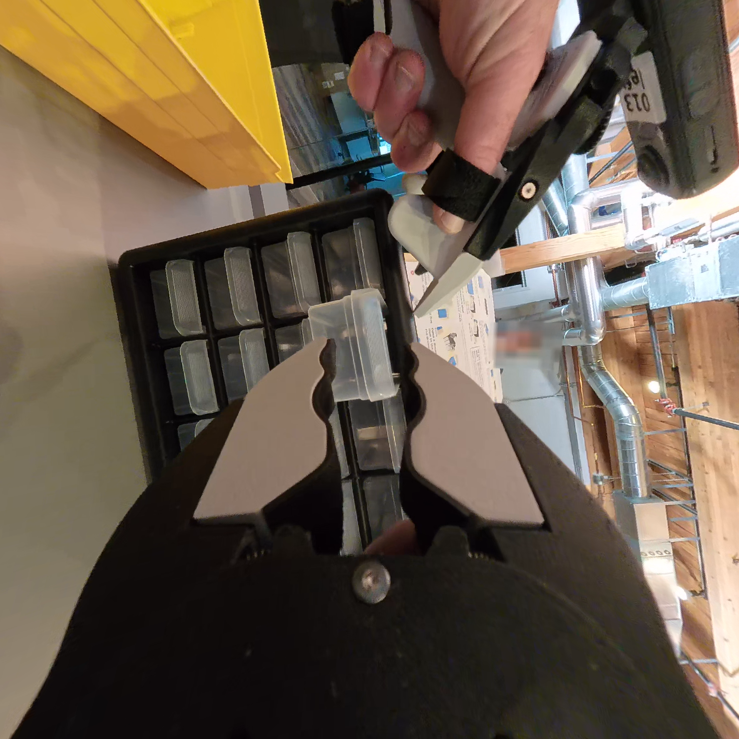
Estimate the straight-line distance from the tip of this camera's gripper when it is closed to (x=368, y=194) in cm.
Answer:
11.9

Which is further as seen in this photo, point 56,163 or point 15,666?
point 56,163

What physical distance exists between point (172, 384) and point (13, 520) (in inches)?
4.36

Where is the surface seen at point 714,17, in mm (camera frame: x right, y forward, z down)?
(135, 121, -138)

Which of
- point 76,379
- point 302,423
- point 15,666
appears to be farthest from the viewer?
point 76,379

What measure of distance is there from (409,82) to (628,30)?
0.283 feet

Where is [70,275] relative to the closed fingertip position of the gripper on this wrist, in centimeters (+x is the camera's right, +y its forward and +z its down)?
(-19.8, 6.1, -5.2)

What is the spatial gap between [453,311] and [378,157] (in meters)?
1.555

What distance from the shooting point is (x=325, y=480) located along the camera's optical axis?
2.77 inches

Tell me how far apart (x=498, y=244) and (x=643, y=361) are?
15.145 feet

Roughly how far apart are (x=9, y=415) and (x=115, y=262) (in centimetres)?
13.0

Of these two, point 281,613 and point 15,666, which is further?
point 15,666

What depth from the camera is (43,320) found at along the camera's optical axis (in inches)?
7.31

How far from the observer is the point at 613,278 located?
316.9cm

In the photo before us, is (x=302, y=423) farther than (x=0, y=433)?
No

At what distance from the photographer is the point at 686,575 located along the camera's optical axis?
3.395 meters

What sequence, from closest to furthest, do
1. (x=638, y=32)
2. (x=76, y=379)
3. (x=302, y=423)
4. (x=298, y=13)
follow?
(x=302, y=423)
(x=638, y=32)
(x=76, y=379)
(x=298, y=13)

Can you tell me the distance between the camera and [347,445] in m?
0.223

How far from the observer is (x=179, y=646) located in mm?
42

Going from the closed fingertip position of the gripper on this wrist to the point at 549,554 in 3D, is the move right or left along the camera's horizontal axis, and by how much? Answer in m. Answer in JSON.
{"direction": "right", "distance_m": 0.033}

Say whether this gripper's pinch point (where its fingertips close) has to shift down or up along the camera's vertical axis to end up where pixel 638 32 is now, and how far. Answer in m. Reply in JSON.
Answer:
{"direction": "up", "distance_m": 0.124}

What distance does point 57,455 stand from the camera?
18.1cm

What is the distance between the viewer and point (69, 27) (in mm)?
176

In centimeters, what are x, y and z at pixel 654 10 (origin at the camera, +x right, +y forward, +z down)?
(11.2, 12.2, -14.1)

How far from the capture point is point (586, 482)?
4278 millimetres

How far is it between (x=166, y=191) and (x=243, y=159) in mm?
82

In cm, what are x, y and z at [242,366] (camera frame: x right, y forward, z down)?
(-9.6, 23.5, -0.2)
